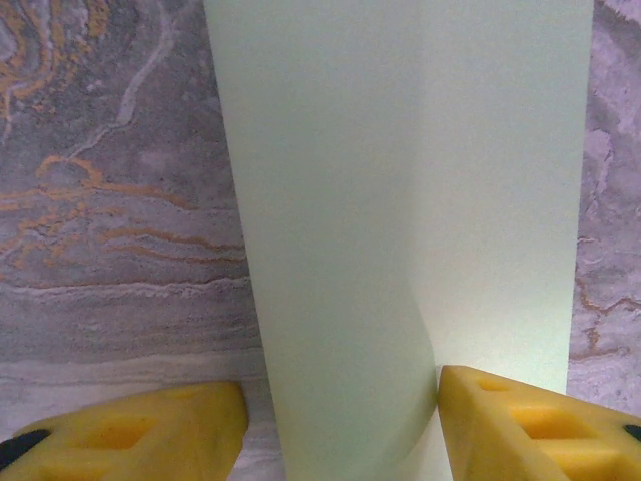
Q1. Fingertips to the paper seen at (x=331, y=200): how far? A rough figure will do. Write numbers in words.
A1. Four centimetres

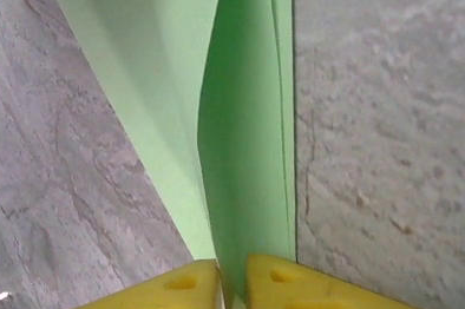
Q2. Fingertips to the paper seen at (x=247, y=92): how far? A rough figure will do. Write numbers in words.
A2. Four centimetres

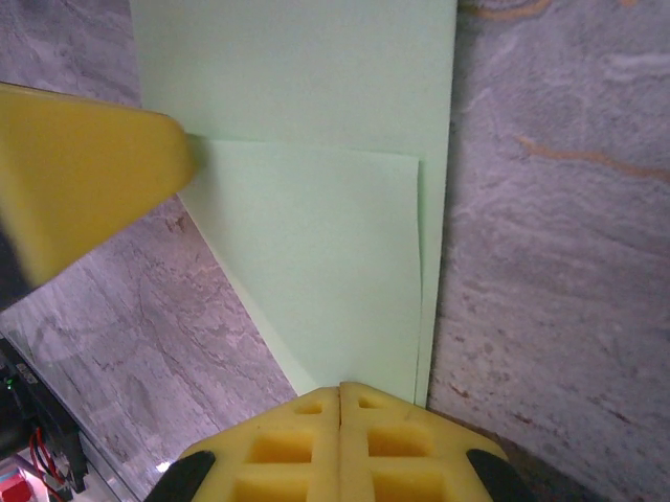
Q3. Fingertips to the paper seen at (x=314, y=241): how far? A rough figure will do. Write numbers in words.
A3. Four centimetres

